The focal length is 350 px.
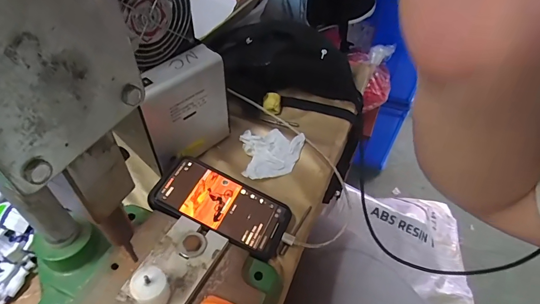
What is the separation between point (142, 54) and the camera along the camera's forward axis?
421mm

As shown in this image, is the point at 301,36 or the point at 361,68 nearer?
the point at 301,36

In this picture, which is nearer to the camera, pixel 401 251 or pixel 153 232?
pixel 153 232

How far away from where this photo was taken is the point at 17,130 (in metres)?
0.13

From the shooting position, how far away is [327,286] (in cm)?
50.7

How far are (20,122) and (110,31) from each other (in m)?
0.05

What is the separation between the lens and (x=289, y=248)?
432 mm

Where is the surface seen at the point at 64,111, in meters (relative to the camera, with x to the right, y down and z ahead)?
(-0.086, -0.017, 0.148)

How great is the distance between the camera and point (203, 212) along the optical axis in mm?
429

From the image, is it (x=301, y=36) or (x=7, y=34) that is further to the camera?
(x=301, y=36)

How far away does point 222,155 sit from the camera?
20.63 inches

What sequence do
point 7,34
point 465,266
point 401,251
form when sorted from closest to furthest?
point 7,34 < point 401,251 < point 465,266

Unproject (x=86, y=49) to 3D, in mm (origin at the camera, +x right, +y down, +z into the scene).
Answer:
(-76, -42, 146)

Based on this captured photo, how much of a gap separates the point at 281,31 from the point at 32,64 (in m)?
0.47

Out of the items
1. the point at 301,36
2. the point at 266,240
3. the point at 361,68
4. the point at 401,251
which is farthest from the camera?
the point at 401,251

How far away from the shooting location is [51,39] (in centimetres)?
13.1

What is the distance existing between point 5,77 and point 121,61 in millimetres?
52

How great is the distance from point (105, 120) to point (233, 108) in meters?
0.42

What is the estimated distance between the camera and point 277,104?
58.1cm

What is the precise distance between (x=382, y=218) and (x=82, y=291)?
0.82 meters

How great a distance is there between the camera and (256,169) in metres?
0.50

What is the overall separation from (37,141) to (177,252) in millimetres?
257

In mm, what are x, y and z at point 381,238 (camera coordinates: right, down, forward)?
(312, 242, 990)
